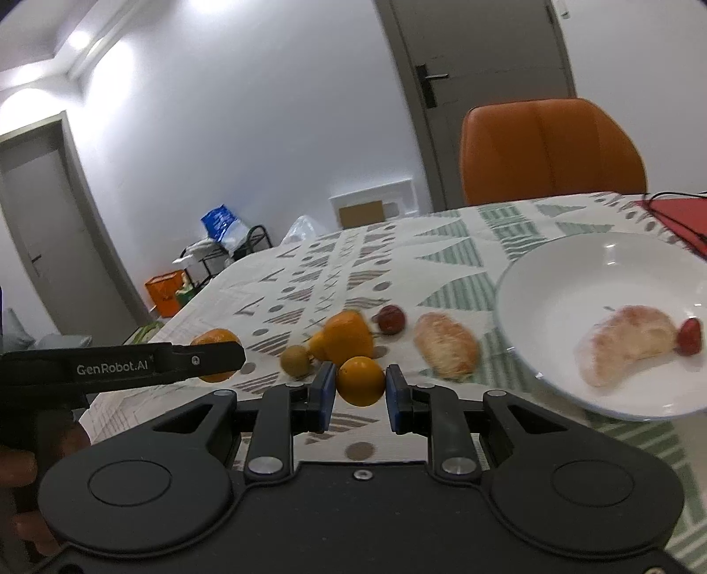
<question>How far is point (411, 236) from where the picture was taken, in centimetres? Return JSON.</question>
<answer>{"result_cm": 45}</answer>
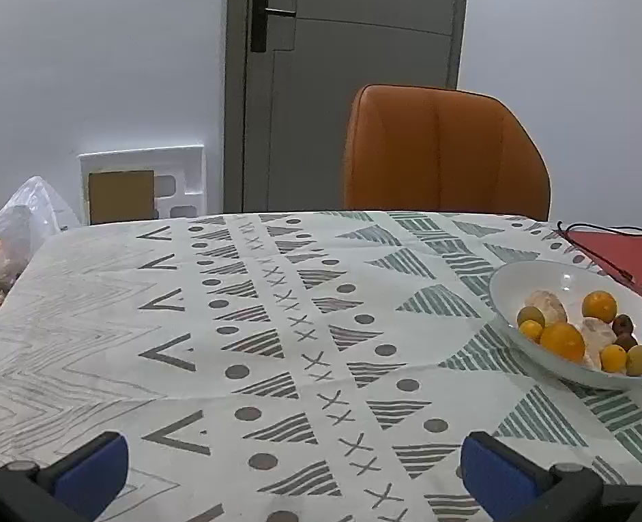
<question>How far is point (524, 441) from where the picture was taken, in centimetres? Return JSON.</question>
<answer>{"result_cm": 33}</answer>
